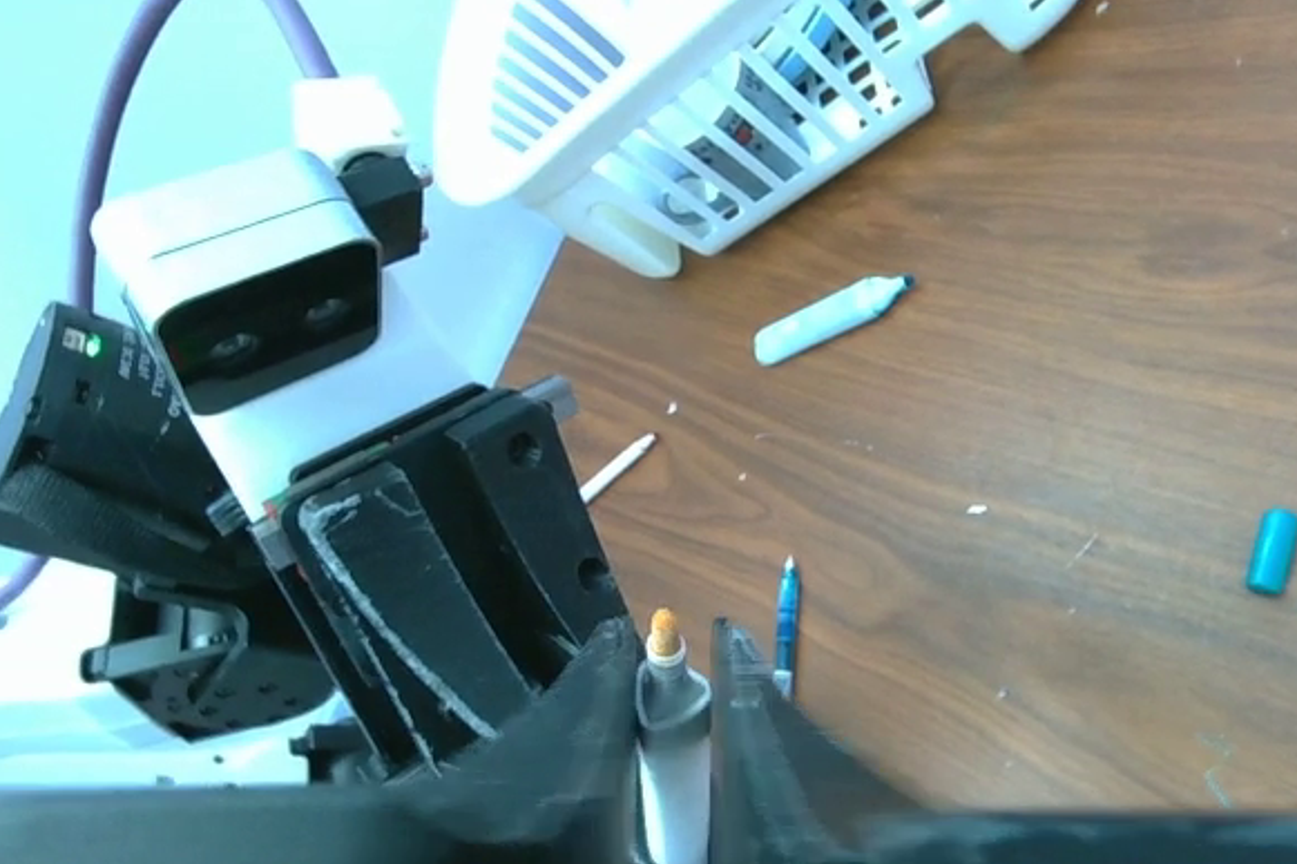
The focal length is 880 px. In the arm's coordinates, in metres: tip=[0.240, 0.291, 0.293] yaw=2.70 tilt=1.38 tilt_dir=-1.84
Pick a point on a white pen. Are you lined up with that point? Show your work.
White pen: at (637, 449)
Spot straight below the gripper: (1154, 812)
Gap right in the picture: about -0.264 m
Gap up in the picture: about 0.256 m
Picture right, in the arm's axes = (cos(yaw), sin(yaw)) = (cos(2.70), sin(2.70)) = (-0.904, 0.427)
Picture up, in the arm's axes = (-sin(yaw), cos(yaw)) = (-0.427, -0.904)
Move = gap right * picture right + gap up * picture up = -0.264 * (-0.904, 0.427) + 0.256 * (-0.427, -0.904) = (0.129, -0.344) m
Goal = tip + move = (0.240, 0.291) + (0.129, -0.344) = (0.369, -0.053) m
Length of the move = sqrt(0.129^2 + (-0.344)^2) = 0.367 m
Lined up (within 0.02 m)? 0.367 >= 0.02, so no
